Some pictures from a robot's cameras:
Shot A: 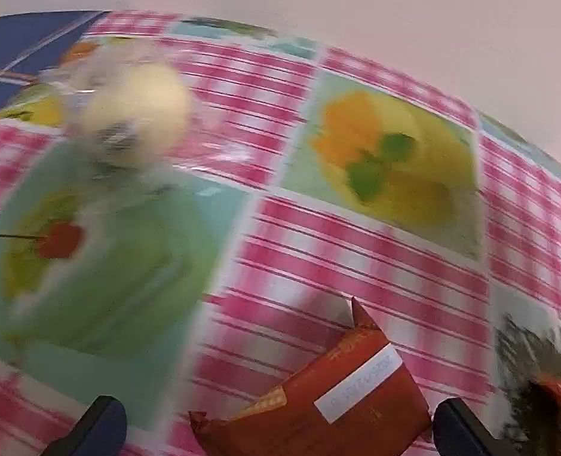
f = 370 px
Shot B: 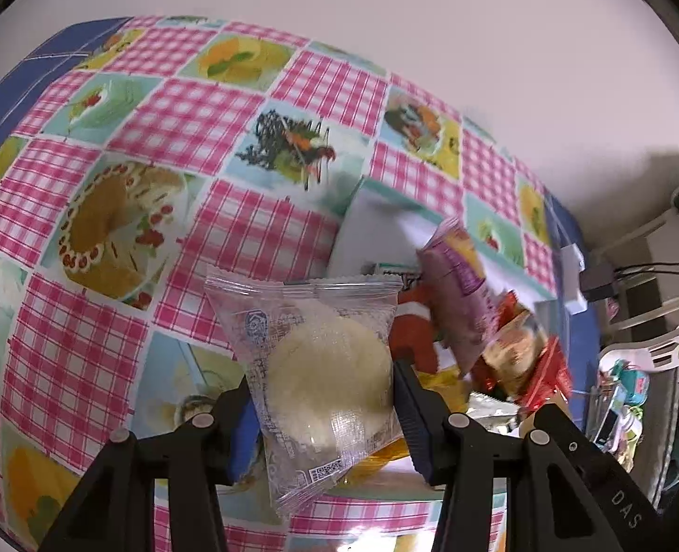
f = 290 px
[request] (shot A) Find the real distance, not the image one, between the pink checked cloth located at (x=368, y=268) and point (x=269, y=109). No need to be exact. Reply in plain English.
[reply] The distance from the pink checked cloth located at (x=368, y=268) to point (x=269, y=109) is 0.11 m.
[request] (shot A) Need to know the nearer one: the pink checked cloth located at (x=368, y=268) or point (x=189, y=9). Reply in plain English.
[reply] The pink checked cloth located at (x=368, y=268) and point (x=189, y=9) differ in depth, and the closer of them is the pink checked cloth located at (x=368, y=268).
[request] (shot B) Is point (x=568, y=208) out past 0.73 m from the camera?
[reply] no
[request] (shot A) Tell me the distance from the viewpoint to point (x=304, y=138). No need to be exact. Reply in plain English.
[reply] The distance between the lens and point (x=304, y=138) is 0.20 m.
